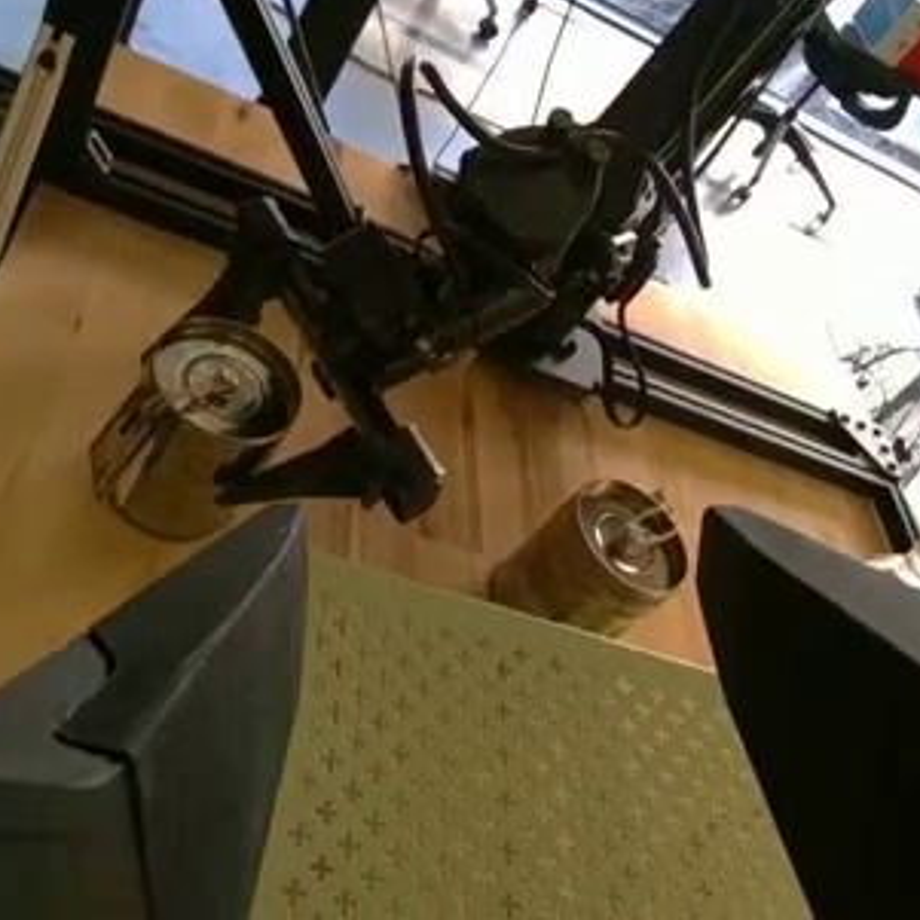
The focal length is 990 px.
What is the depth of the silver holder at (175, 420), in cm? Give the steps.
True size ~ 11.3 cm
Edge pixels: (130, 520), (255, 332)
Apparent size = sqrt((255 - 130)**2 + (520 - 332)**2) = 226 px
Depth = focal length * true size / apparent size = 990 * 11.3 / 226 = 49.5 cm
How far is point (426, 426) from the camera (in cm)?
65.3
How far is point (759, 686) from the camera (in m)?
0.091
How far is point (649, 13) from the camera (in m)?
3.509
